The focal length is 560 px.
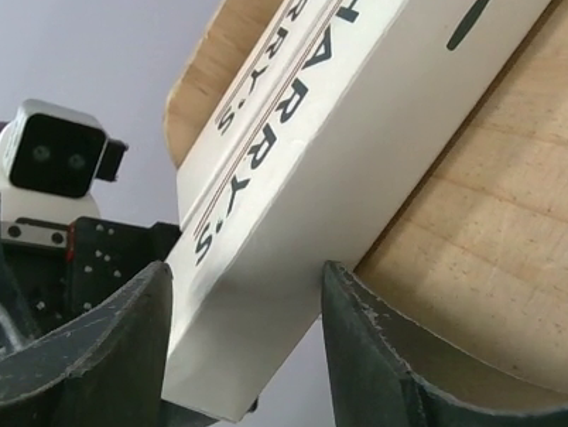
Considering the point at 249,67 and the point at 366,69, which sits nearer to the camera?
the point at 366,69

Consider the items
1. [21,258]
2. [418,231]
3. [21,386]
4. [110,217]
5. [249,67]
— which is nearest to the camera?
[21,386]

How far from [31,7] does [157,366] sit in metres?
0.544

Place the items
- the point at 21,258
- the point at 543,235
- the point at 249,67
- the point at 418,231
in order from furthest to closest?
the point at 21,258, the point at 249,67, the point at 418,231, the point at 543,235

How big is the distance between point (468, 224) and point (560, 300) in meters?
0.031

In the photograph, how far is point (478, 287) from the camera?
119 mm

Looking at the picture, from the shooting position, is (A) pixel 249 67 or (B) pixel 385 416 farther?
(A) pixel 249 67

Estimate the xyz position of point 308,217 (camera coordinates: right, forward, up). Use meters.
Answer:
(0.006, 0.141, -0.001)

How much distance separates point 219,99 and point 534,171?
0.154 m

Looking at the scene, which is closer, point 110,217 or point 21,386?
point 21,386

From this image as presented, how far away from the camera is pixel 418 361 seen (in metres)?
0.084

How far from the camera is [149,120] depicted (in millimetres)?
623

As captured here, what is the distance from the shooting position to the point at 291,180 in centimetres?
13.6

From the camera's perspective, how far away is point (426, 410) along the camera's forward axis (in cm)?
6.2

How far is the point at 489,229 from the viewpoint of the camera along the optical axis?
0.404ft

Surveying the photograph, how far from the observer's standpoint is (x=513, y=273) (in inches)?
4.46

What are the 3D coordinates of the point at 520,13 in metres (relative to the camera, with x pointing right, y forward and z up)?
(0.055, 0.130, 0.047)

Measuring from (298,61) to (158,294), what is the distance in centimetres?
8.2

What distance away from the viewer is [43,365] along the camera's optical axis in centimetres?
7.9

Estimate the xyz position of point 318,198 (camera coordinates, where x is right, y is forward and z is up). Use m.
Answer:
(0.009, 0.139, 0.004)

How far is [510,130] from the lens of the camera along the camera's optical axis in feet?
0.425

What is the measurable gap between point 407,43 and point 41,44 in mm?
538

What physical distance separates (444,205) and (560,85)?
0.037 metres
